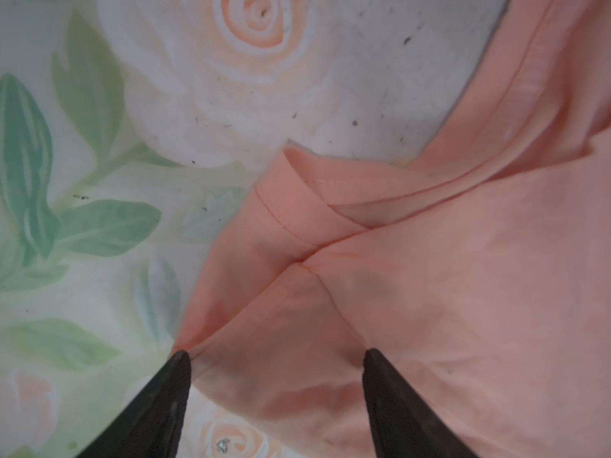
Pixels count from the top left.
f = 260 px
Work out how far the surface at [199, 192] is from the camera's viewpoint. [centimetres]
10.1 centimetres.

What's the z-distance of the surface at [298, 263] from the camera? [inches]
4.2 inches.

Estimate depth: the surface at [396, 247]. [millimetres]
108 millimetres.

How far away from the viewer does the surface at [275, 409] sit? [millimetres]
112 millimetres.

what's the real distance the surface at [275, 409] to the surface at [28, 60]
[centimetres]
16.2 centimetres.

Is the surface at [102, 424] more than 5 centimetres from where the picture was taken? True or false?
True.

